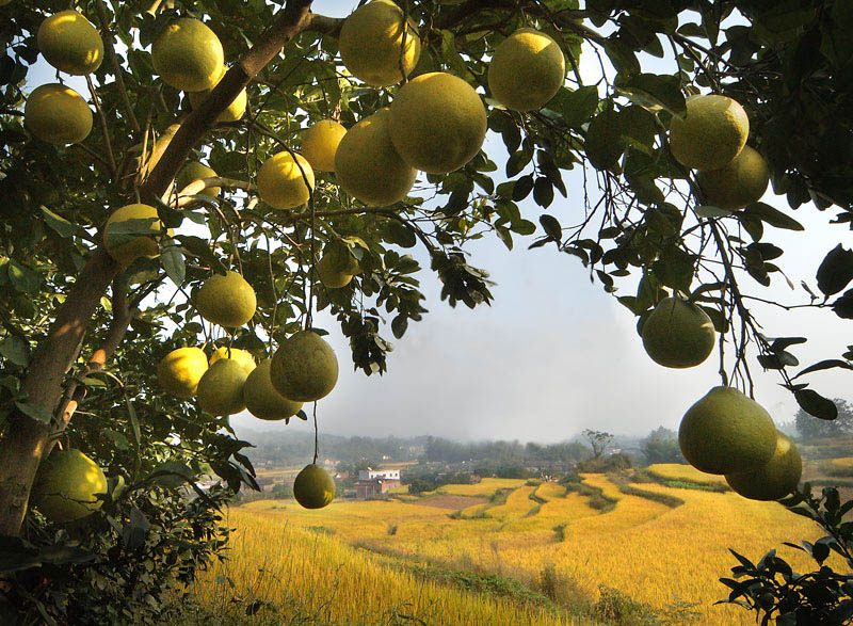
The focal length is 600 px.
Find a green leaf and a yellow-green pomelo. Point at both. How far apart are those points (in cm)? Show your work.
Green leaf: pixel (654, 92), depth ≈ 88.5 cm
Yellow-green pomelo: pixel (726, 433), depth ≈ 97.2 cm
Gap across the image ≈ 54.6 cm
Depth gap = 97.2 - 88.5 = 8.7 cm
Total distance = sqrt(gap across the image^2 + depth gap^2) = sqrt(54.6^2 + 8.7^2) = 55.3 cm
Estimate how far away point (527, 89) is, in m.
0.892
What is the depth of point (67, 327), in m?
1.419
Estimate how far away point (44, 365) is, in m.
1.396
